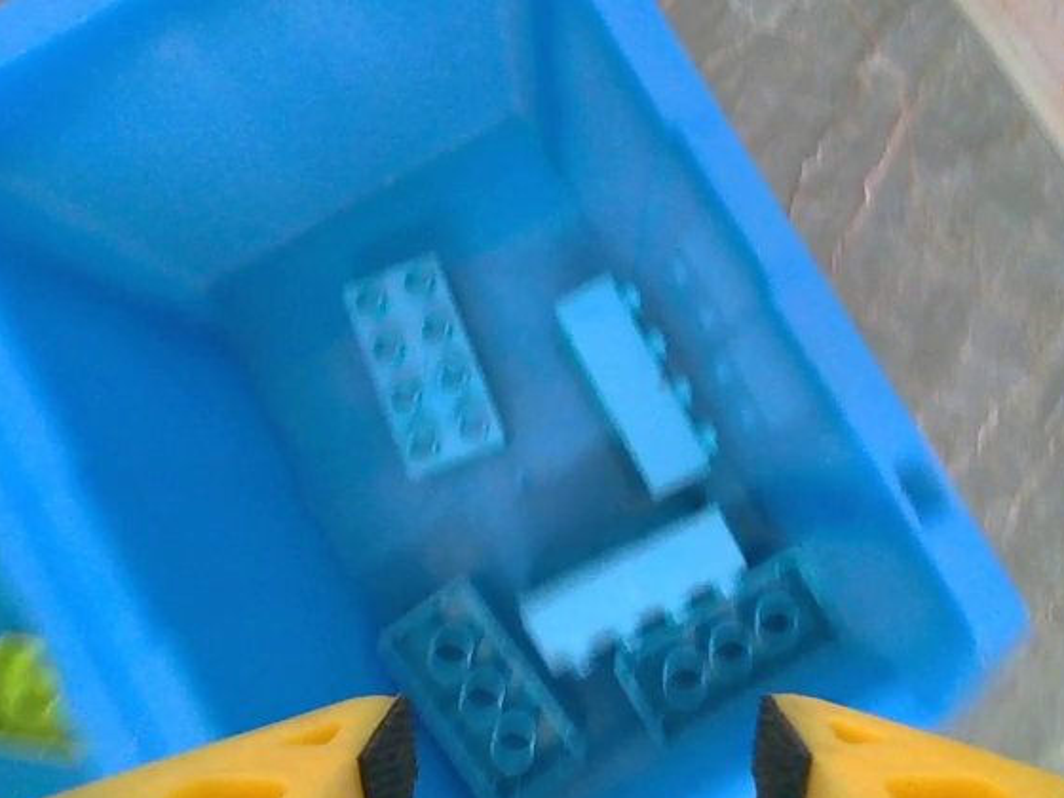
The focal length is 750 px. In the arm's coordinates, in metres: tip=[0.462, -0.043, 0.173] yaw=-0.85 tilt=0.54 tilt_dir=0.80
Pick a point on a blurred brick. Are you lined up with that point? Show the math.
Blurred brick: pixel (633, 589)
Going straight down, the gripper lands at: (601, 609)
Gap right in the picture ≈ 0.009 m
Gap up in the picture ≈ 0.006 m
Picture right, in the arm's axes = (cos(yaw), sin(yaw)) = (cos(-0.85), sin(-0.85)) = (0.660, -0.751)
Picture up, in the arm's axes = (-sin(yaw), cos(yaw)) = (0.751, 0.660)
Move = gap right × picture right + gap up × picture up = 0.009 × (0.660, -0.751) + 0.006 × (0.751, 0.660) = (0.010, -0.003) m
Target = tip + move = (0.462, -0.043) + (0.010, -0.003) = (0.472, -0.046) m
Distance to move = √(0.010² + (-0.003)²) = 0.010 m
Lined up (within 0.02 m)? 0.010 < 0.02, so yes
